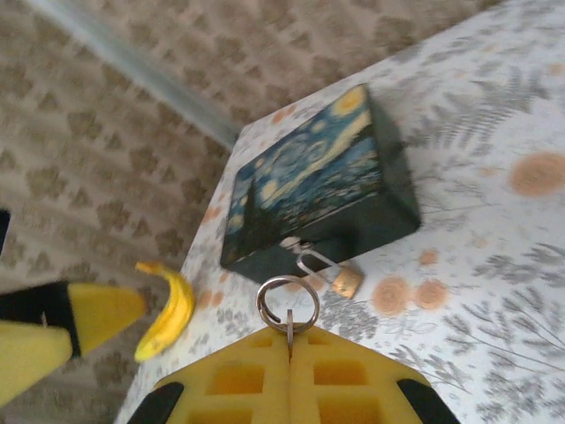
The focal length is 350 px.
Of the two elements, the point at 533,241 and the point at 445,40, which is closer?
the point at 533,241

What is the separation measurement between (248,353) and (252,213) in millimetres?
382

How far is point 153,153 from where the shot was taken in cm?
79.8

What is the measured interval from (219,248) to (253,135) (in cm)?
29.0

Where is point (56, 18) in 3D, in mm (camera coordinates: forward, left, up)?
(688, 460, 389)

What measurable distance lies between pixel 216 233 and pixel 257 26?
391mm

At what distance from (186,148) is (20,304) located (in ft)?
2.146

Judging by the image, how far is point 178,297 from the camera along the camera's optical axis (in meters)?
0.595

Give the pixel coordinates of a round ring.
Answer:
[288,304]

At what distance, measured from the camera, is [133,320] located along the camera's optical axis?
27.0 centimetres

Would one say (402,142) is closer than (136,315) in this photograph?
No

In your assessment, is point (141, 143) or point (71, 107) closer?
point (71, 107)

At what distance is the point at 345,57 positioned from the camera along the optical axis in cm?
60.5

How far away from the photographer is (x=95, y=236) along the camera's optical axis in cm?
70.2

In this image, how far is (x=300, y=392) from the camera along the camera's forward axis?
6.0 centimetres

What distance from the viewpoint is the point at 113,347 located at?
701mm

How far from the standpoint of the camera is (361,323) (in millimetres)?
358

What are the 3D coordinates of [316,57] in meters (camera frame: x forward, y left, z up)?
(0.628, -0.058, 0.281)
